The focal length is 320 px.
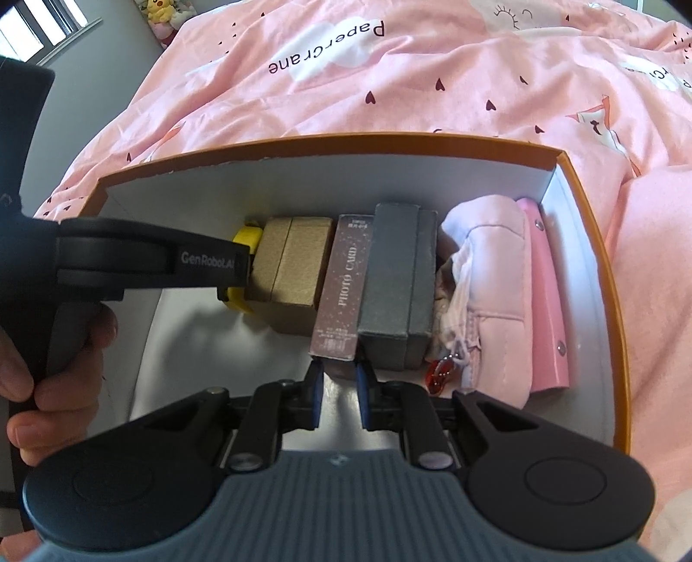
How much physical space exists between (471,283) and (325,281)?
0.079 metres

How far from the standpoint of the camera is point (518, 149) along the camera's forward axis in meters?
0.127

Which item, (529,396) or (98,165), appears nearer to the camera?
(529,396)

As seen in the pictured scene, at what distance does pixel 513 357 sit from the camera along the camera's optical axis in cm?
12.2

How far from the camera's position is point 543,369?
0.392ft

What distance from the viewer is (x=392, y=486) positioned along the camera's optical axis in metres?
0.047

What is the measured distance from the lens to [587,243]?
107 millimetres

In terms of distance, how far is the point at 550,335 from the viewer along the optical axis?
122mm

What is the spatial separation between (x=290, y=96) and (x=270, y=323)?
290 mm

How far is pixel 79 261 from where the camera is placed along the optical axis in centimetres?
6.9

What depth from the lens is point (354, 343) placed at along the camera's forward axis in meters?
0.161

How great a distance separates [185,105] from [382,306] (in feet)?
1.487

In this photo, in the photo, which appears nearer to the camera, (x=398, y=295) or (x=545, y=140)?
(x=398, y=295)

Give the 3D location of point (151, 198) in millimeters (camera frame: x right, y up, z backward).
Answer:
(-136, 66, -197)

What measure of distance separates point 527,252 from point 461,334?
52 mm

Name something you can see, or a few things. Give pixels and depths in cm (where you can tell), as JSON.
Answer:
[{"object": "tape measure", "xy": [247, 235]}, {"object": "dark grey box", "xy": [400, 276], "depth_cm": 15.3}, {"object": "pink pouch", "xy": [489, 281], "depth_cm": 12.9}, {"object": "small red charm", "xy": [439, 374], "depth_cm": 16.7}, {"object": "tan box", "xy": [294, 263], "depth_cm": 18.7}, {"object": "pink flat case", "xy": [547, 294], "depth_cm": 12.9}]

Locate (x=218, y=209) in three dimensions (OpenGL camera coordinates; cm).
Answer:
(-8.4, 5.5, -20.4)

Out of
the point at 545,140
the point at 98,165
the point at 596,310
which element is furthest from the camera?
the point at 98,165
